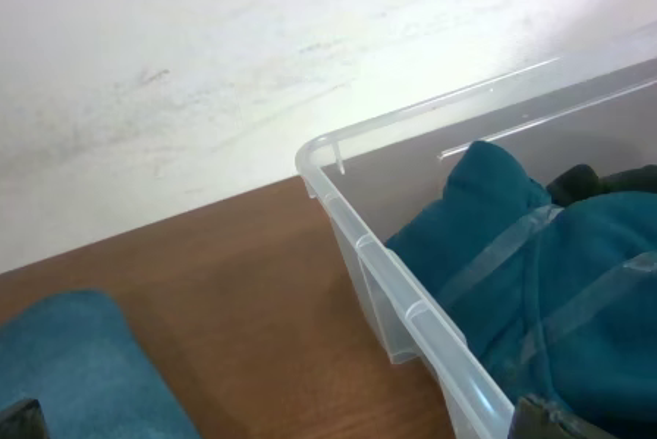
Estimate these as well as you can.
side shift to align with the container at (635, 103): Right by 25 centimeters
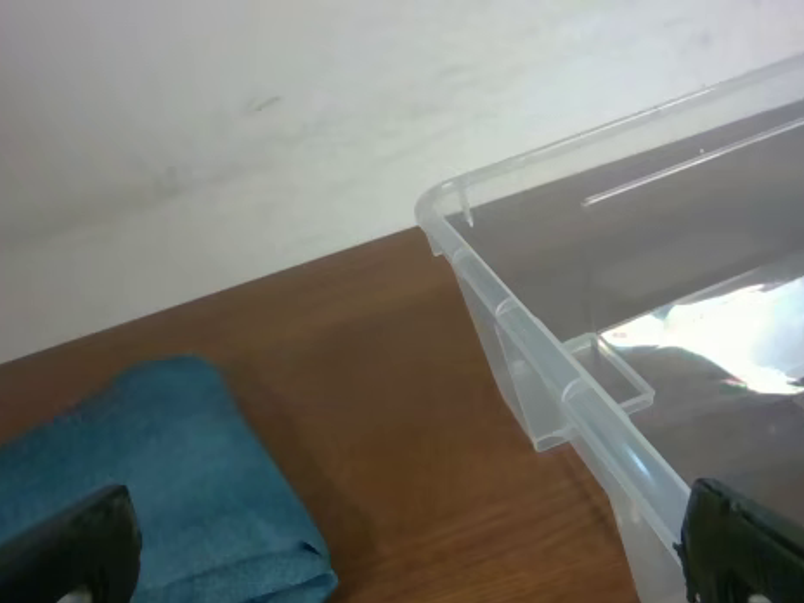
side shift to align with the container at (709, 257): Right by 19 centimeters
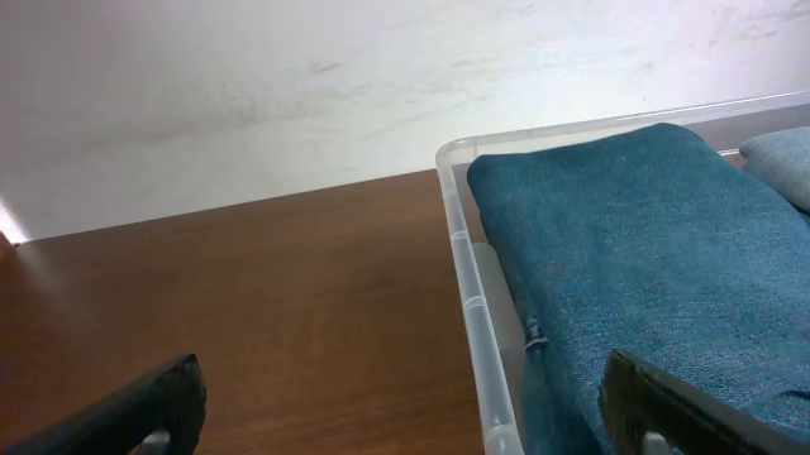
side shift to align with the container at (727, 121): Right by 25 centimeters
